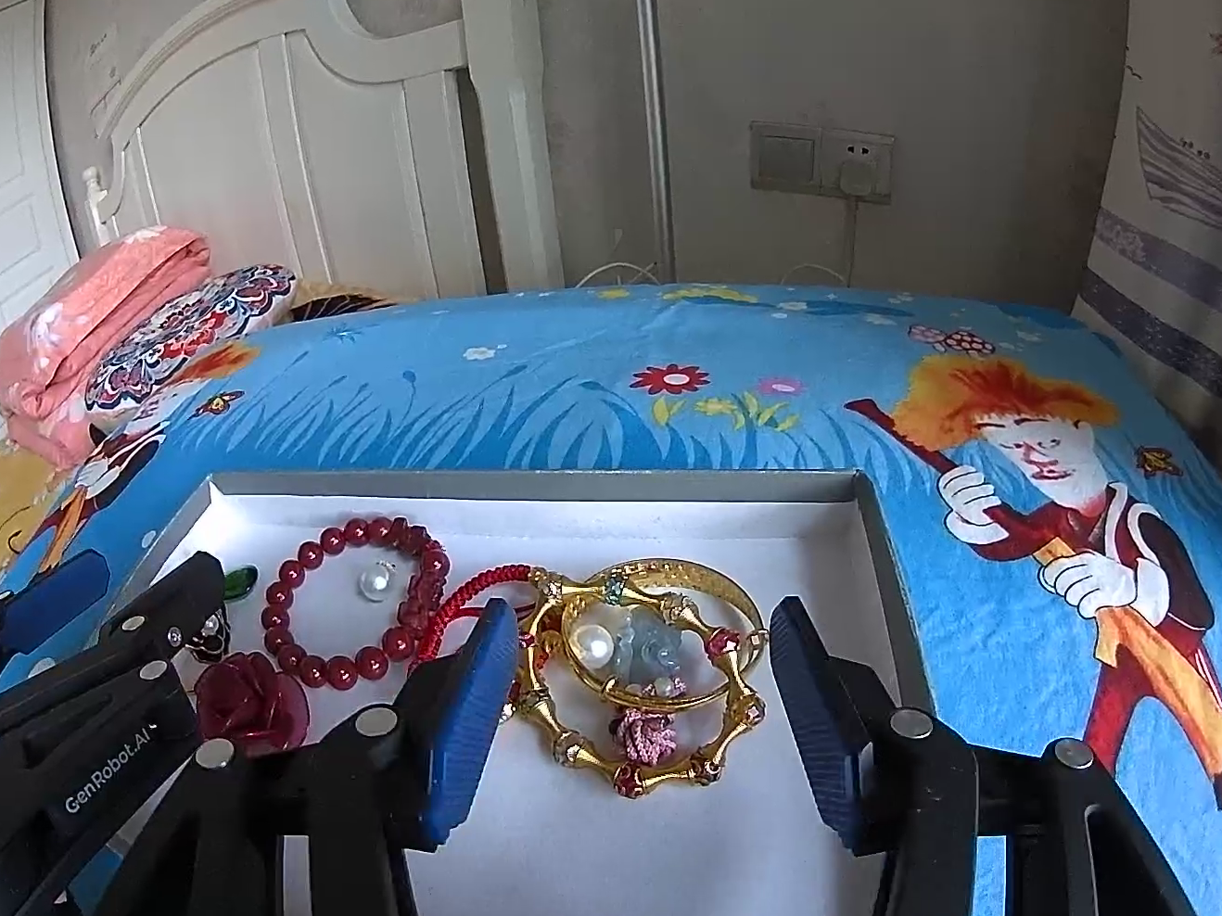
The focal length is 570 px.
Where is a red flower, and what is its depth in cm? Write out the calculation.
Location: (662, 380)
Edges: (631, 382), (708, 376)
Apparent size = sqrt((708 - 631)^2 + (382 - 376)^2) = 77 px
Real size: about 4.3 cm
Distance from the camera = focal length * real size / apparent size = 570 * 4.3 / 77 = 31.8 cm
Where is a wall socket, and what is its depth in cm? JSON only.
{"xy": [801, 159], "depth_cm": 59.7}
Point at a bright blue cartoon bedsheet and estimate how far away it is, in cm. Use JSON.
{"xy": [1089, 586], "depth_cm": 17.5}
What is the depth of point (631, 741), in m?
0.14
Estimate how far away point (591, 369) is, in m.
0.33
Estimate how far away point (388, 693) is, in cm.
16.4
